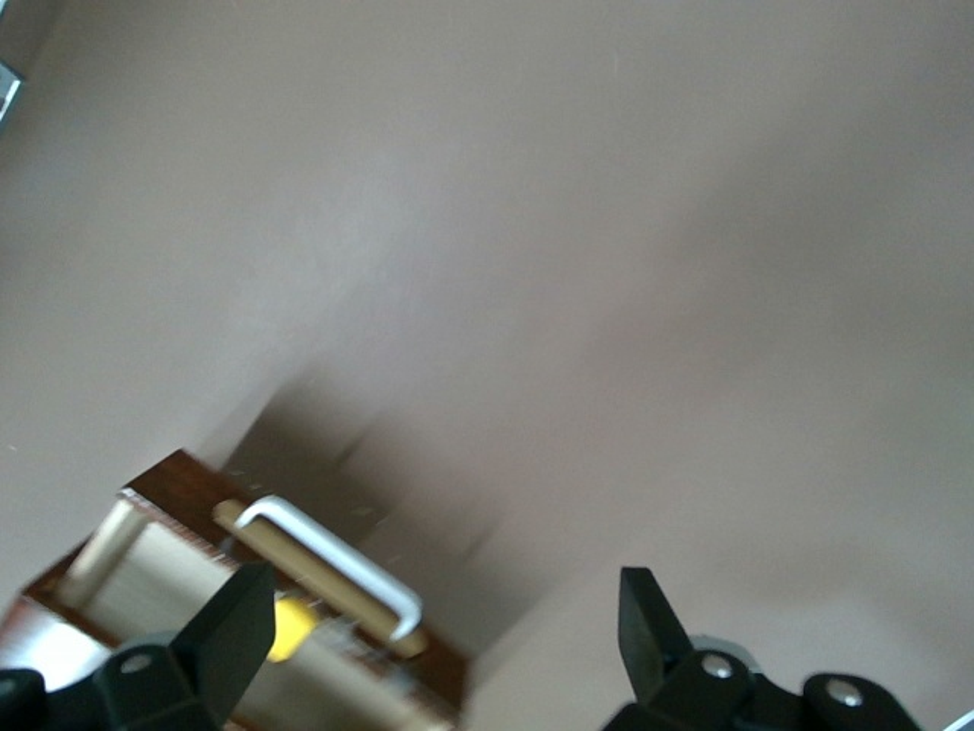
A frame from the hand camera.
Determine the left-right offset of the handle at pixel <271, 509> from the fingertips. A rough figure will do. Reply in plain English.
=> The lateral shift required before the jaws line up with the handle at pixel <271, 509> is 16cm left.
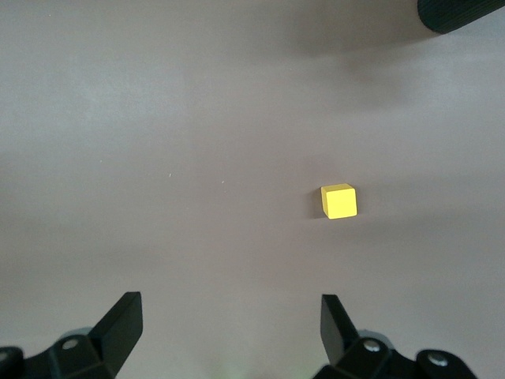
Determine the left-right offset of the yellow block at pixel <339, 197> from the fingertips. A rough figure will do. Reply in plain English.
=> The lateral shift required before the jaws line up with the yellow block at pixel <339, 197> is 16cm right.
